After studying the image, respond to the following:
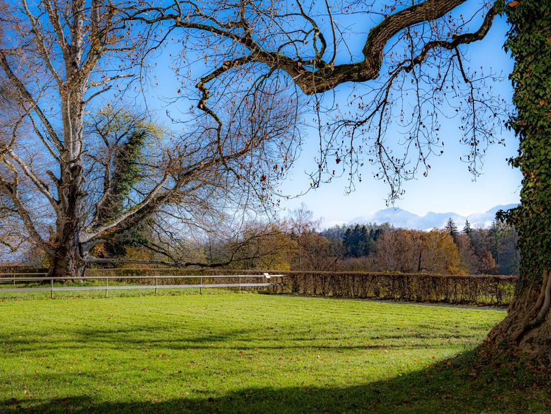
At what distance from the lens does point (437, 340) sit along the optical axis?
8841 mm

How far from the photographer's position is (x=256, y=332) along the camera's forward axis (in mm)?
9849

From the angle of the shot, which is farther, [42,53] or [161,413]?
[42,53]

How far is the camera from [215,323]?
36.3 ft

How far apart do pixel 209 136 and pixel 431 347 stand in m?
5.60

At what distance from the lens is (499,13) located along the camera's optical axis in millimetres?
6508

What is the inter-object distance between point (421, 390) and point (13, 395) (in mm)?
4928

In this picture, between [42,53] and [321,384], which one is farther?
[42,53]

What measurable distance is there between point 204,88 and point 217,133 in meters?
0.63

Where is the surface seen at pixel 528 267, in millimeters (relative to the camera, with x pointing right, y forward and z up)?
(3566, 6170, -857)

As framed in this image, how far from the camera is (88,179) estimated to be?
25067 millimetres

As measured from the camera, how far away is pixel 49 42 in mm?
8931

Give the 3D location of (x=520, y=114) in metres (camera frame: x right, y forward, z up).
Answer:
(3.43, 6.12, 1.29)

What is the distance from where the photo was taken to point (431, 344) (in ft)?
27.8

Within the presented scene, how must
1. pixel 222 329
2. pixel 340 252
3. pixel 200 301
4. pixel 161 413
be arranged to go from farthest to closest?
1. pixel 340 252
2. pixel 200 301
3. pixel 222 329
4. pixel 161 413

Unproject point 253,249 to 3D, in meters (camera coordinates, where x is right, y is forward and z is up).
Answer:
(-1.42, 28.89, -2.76)

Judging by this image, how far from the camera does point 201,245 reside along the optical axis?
2359 centimetres

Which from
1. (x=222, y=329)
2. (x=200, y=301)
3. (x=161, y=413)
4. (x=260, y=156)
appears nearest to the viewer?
(x=161, y=413)

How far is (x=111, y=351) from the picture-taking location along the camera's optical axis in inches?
306

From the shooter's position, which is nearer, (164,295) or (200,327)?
(200,327)

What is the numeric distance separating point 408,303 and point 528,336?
12.8 meters

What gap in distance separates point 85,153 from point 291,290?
1297 centimetres

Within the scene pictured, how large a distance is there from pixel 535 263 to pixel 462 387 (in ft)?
6.74
